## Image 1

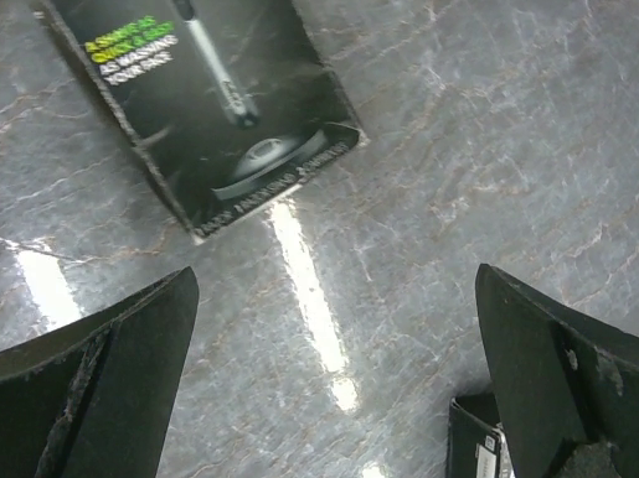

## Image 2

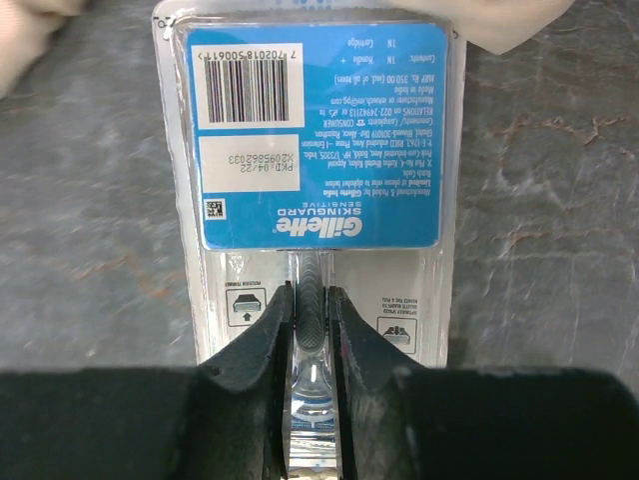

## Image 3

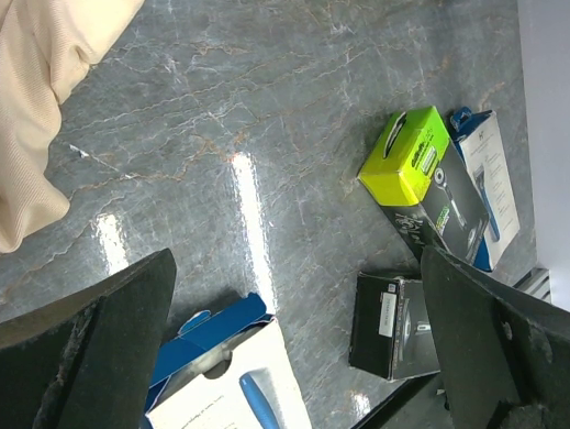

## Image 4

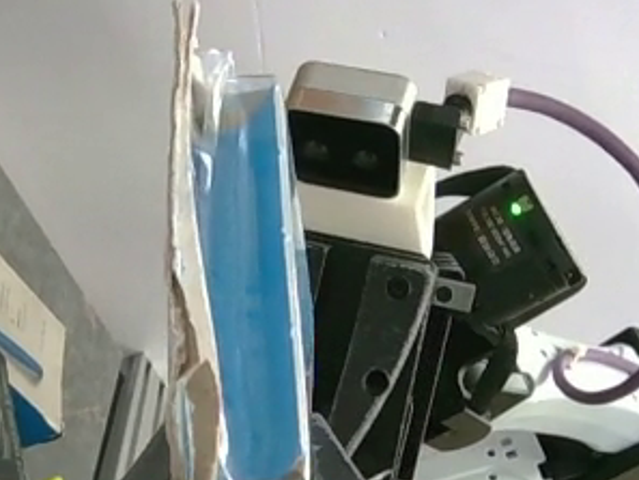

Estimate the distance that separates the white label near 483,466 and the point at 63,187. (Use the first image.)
Roughly 29.1 cm.
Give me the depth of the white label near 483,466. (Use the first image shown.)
30.4 cm or so.
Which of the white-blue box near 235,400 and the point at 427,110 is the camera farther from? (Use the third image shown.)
The point at 427,110 lies farther out.
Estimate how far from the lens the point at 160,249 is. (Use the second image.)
The depth is 20.2 cm.
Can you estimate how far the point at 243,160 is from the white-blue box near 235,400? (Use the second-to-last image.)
Best guess: 18.2 cm.
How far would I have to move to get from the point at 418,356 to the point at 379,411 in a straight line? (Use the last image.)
roughly 2.4 cm
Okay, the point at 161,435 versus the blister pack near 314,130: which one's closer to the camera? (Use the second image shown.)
The point at 161,435 is nearer.
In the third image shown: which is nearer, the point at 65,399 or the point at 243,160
I'd say the point at 65,399.
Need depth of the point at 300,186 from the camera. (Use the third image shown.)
About 39.2 cm.
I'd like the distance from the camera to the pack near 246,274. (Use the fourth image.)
About 12.2 cm from the camera.
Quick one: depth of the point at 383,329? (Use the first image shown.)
The camera is 31.5 cm from the point at 383,329.
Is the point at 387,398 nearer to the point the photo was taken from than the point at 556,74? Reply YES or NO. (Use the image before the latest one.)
YES.
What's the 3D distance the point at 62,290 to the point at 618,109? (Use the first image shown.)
Approximately 40.4 cm.
